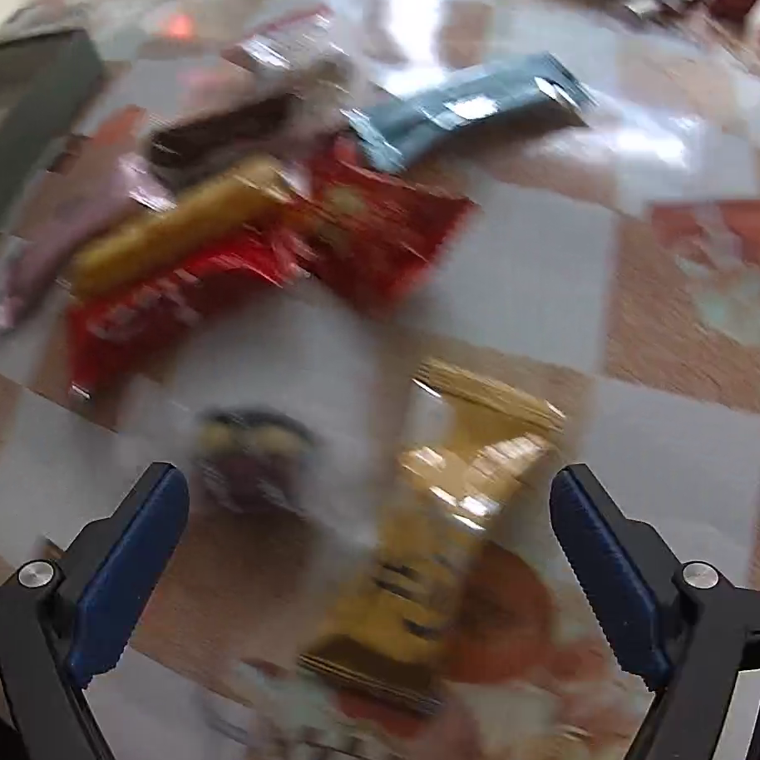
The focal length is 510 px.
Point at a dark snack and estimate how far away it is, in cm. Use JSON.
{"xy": [251, 456], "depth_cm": 12.9}
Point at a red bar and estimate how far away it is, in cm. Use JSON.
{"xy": [164, 310], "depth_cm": 15.3}
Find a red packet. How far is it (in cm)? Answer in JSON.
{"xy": [380, 227], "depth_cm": 14.8}
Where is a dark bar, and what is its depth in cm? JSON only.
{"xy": [222, 131], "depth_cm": 18.1}
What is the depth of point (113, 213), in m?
0.175
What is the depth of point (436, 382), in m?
0.148
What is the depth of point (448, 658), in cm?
11.7
